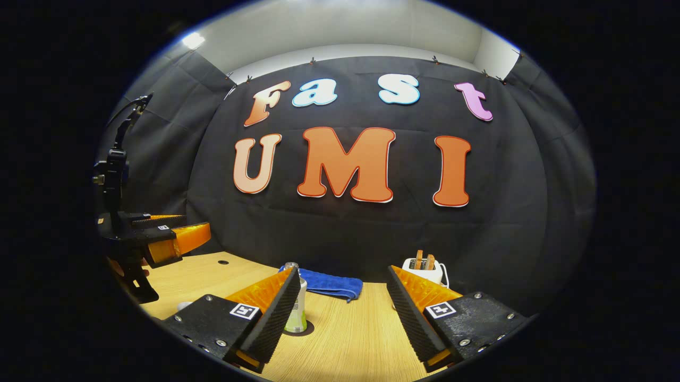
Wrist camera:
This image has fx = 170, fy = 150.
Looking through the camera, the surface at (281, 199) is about 60.6 cm away.
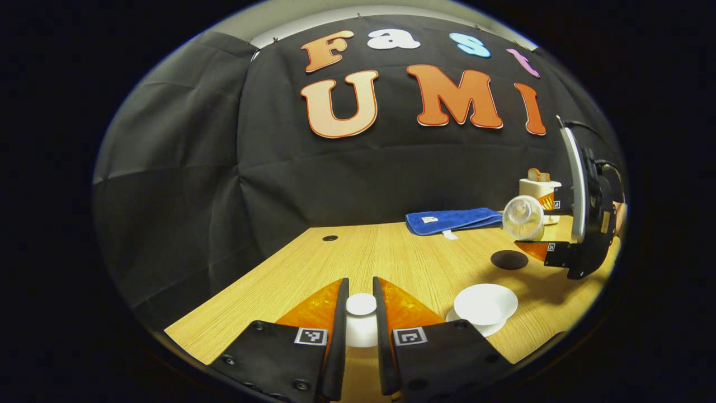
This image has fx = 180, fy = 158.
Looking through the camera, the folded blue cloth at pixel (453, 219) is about 56.3 cm away.
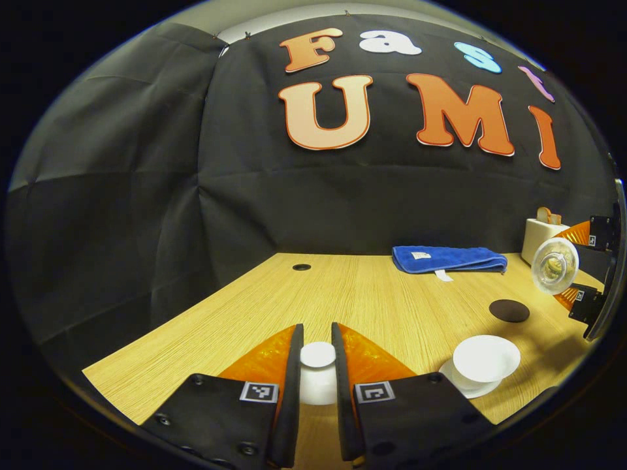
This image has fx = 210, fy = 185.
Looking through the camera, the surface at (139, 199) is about 41.2 cm away.
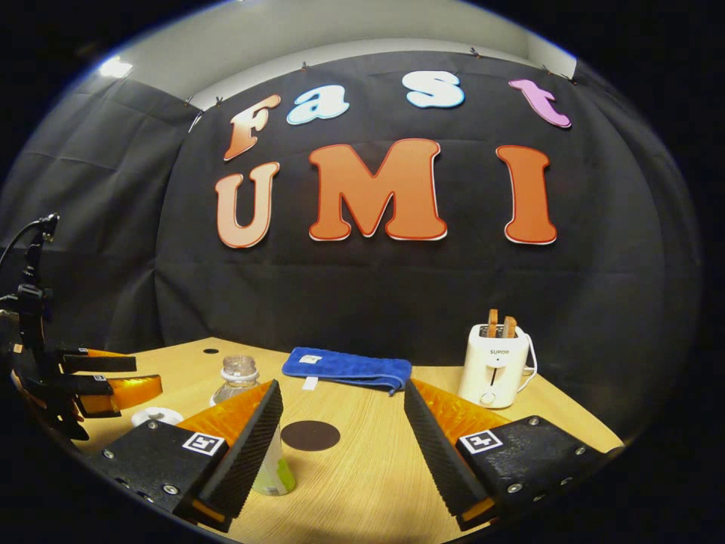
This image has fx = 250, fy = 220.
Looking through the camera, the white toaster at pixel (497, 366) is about 31.7 cm away.
